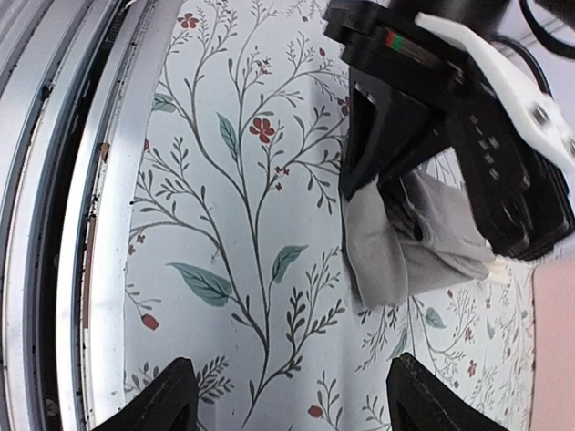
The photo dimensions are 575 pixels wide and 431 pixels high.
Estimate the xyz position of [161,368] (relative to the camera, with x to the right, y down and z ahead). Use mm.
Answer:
(-58, 71, 124)

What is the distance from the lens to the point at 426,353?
20.3cm

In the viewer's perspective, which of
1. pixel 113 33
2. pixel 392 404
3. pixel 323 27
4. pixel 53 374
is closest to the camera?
pixel 392 404

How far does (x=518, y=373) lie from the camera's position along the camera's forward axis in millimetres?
276

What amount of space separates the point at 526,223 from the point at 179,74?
0.582 feet

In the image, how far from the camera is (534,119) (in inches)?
2.41

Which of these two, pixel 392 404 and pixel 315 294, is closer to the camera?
pixel 392 404

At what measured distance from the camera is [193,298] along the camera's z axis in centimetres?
13.9

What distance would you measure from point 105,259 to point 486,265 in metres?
0.252

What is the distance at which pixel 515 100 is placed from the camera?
0.065 meters

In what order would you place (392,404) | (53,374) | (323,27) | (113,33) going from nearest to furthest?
(392,404)
(53,374)
(113,33)
(323,27)

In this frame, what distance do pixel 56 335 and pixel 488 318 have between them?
34.8cm

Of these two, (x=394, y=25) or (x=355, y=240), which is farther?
(x=355, y=240)

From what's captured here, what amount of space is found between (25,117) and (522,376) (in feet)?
1.746

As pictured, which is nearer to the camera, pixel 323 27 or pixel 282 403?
pixel 282 403

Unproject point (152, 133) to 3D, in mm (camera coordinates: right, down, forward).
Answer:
(-70, -42, 146)

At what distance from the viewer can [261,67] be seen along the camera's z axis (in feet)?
0.616

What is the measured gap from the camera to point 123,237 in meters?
0.130

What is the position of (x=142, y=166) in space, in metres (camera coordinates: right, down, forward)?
(-0.071, -0.024, 0.141)

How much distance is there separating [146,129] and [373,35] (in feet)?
0.383

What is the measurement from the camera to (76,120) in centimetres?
14.1

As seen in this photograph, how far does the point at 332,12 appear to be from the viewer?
127mm

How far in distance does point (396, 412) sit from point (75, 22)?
249 millimetres
